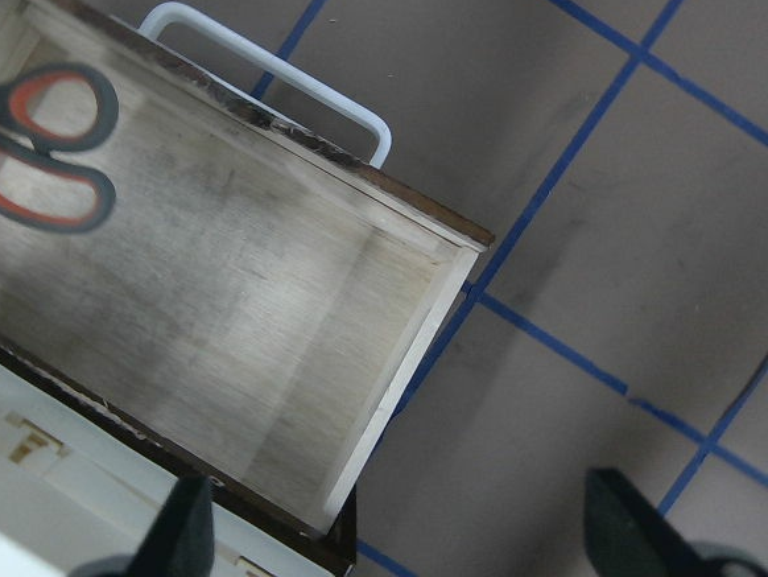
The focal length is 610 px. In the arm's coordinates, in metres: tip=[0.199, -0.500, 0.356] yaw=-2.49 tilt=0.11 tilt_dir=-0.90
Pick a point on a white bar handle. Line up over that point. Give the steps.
White bar handle: at (165, 15)
Going straight down, the gripper lands at: (369, 348)
Gap right in the image ≈ -0.119 m
Gap up in the image ≈ 0.208 m
Image right, in the arm's axes = (cos(yaw), sin(yaw)) = (cos(-2.49), sin(-2.49)) = (-0.795, -0.606)
Image up, in the arm's axes = (-sin(yaw), cos(yaw)) = (0.606, -0.795)
Move = gap right × image right + gap up × image up = -0.119 × (-0.795, -0.606) + 0.208 × (0.606, -0.795) = (0.221, -0.093) m
Target = tip + move = (0.199, -0.500) + (0.221, -0.093) = (0.420, -0.593) m
Length of the move = √(0.221² + (-0.093)²) = 0.240 m
Lined up before moving (within 0.02 m)? 0.240 ≥ 0.02, so no
